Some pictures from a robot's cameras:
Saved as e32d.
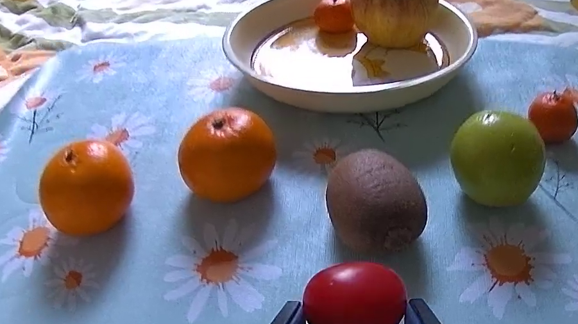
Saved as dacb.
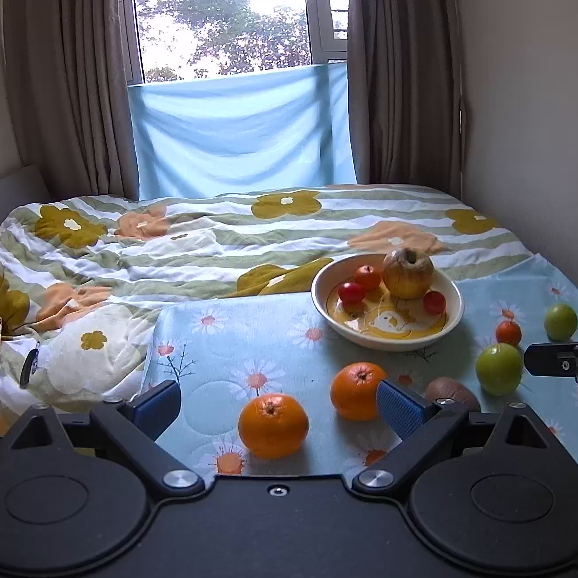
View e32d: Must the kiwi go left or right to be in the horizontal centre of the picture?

left

